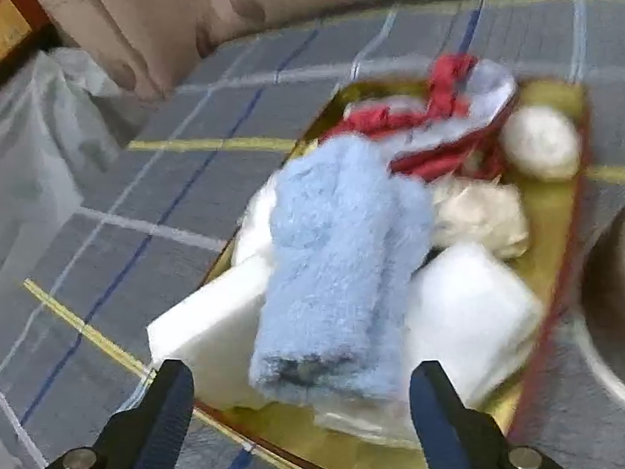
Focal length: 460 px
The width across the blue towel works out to 5.2 centimetres.
